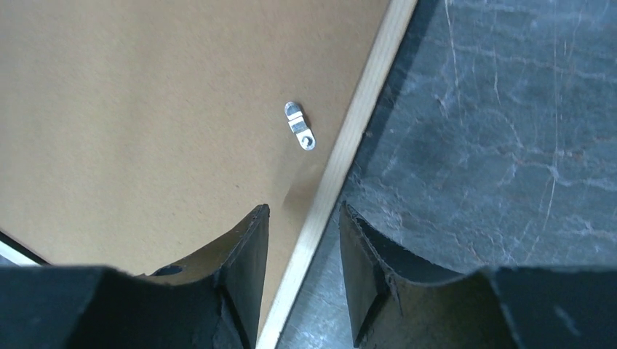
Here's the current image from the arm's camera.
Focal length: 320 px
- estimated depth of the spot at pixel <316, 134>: 16.3cm
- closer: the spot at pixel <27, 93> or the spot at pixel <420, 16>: The spot at pixel <420, 16>
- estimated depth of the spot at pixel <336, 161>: 16.3cm
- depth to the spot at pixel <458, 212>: 15.9cm
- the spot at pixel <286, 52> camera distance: 15.6cm
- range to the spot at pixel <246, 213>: 18.7cm
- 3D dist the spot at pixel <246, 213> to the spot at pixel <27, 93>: 17.5cm
